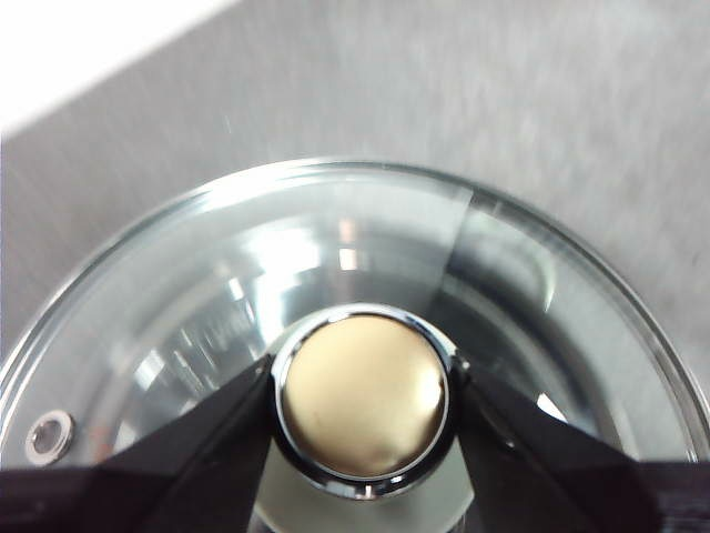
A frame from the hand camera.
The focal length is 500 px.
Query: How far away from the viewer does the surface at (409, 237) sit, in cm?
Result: Looking through the camera, the surface at (409, 237) is about 26 centimeters away.
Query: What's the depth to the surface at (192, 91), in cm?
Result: The distance between the lens and the surface at (192, 91) is 49 centimeters.
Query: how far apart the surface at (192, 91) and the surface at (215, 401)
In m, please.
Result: The distance from the surface at (192, 91) to the surface at (215, 401) is 0.46 meters.
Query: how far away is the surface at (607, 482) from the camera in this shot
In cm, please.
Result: The z-distance from the camera to the surface at (607, 482) is 6 centimeters.
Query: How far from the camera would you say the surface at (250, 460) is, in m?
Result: The z-distance from the camera to the surface at (250, 460) is 0.10 meters.
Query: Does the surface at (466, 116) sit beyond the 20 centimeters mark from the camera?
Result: yes
